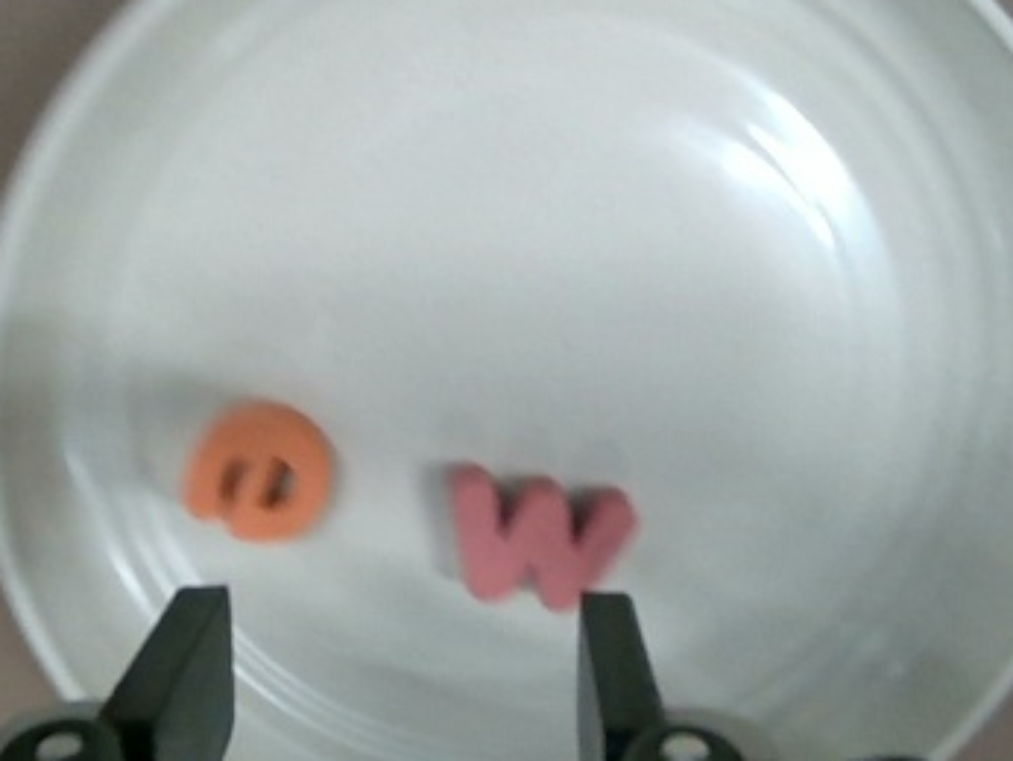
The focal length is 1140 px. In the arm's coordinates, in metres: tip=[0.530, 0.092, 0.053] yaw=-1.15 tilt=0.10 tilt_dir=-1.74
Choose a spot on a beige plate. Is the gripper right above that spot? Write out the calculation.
Beige plate: at (771, 127)
Going straight down, the gripper lands at: (402, 512)
Error right in the image ≈ 0.069 m
Error up in the image ≈ 0.072 m
Image right, in the arm's axes = (cos(yaw), sin(yaw)) = (cos(-1.15), sin(-1.15)) = (0.408, -0.913)
Image up, in the arm's axes = (-sin(yaw), cos(yaw)) = (0.913, 0.408)
Move = error right × image right + error up × image up = 0.069 × (0.408, -0.913) + 0.072 × (0.913, 0.408) = (0.094, -0.034) m
Goal = tip + move = (0.530, 0.092) + (0.094, -0.034) = (0.624, 0.058) m
Distance to move = √(0.094² + (-0.034)²) = 0.100 m
Lined up (within 0.02 m)? 0.100 ≥ 0.02, so no
